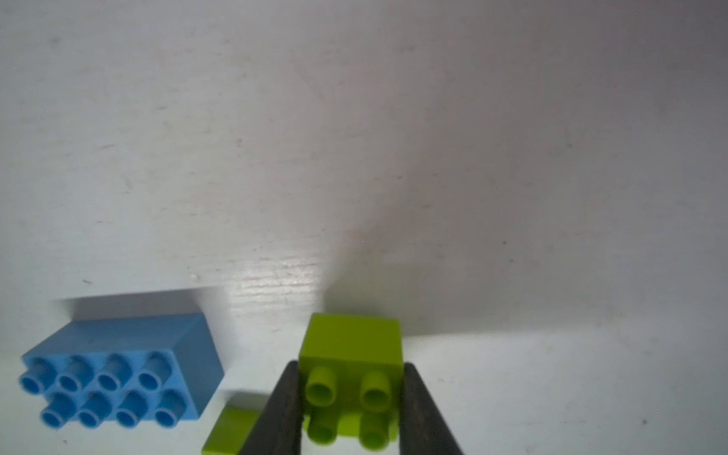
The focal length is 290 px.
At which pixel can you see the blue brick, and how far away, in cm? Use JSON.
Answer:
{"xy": [124, 373], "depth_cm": 9.6}

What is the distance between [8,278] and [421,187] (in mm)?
167

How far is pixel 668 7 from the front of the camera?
3.09 inches

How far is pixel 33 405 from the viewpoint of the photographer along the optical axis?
13.6cm

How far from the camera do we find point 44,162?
0.090m

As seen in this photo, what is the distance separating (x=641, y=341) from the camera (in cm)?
11.2

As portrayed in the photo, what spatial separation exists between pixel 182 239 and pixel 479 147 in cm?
10.7

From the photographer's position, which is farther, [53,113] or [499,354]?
[499,354]

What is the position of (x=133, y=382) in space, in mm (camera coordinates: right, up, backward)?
(-82, -52, -99)

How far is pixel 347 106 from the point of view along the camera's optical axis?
86 millimetres

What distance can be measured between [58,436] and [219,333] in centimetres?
12.0

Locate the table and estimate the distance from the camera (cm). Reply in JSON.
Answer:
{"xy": [379, 139], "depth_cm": 9.0}

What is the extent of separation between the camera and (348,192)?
0.314 feet

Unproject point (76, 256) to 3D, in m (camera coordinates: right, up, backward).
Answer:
(-0.111, -0.011, -0.104)

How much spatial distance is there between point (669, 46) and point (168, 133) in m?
0.147

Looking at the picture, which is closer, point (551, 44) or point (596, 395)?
point (551, 44)

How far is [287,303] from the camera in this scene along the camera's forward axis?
0.112 m

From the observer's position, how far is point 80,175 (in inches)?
3.62
